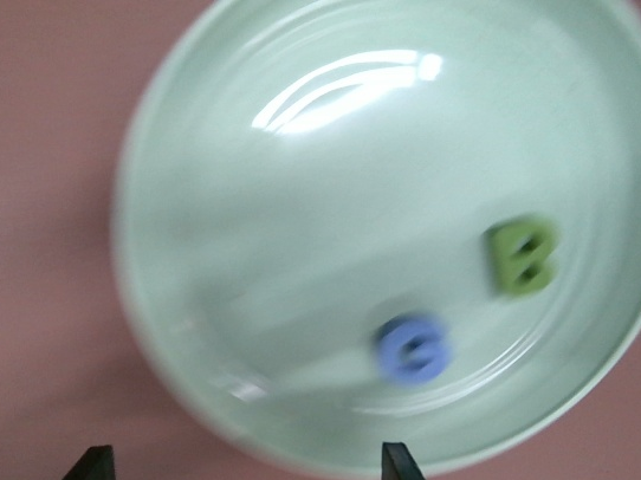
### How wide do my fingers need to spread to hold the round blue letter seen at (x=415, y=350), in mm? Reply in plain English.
A gripper closing on the round blue letter seen at (x=415, y=350) needs an opening of about 30 mm.

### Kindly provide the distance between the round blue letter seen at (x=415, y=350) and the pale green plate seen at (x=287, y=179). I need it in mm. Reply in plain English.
The distance separating the round blue letter seen at (x=415, y=350) and the pale green plate seen at (x=287, y=179) is roughly 89 mm.

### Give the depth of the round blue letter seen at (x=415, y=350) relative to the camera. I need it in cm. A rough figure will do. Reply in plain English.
The z-distance from the camera to the round blue letter seen at (x=415, y=350) is 19 cm.

